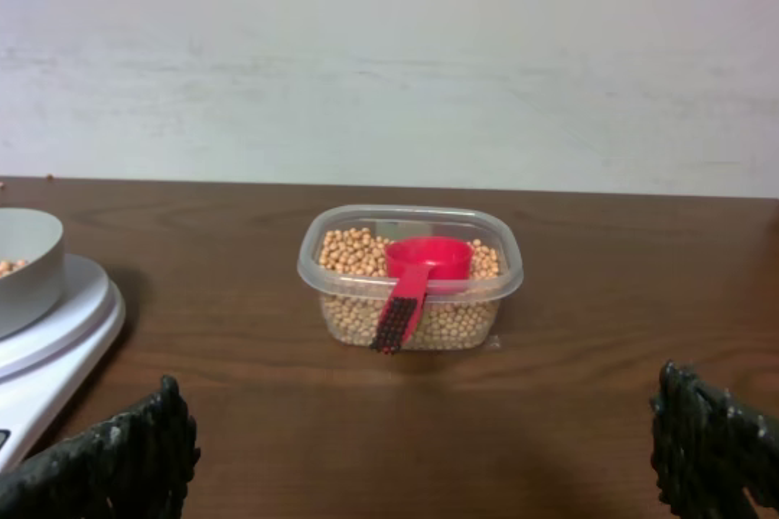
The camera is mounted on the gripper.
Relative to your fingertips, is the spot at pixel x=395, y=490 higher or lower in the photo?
lower

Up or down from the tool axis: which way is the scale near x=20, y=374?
down

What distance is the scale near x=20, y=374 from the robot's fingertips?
about 30.9 centimetres

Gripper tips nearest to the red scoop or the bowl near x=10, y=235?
the red scoop

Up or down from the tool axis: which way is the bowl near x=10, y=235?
down

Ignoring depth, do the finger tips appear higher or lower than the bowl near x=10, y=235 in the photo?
lower

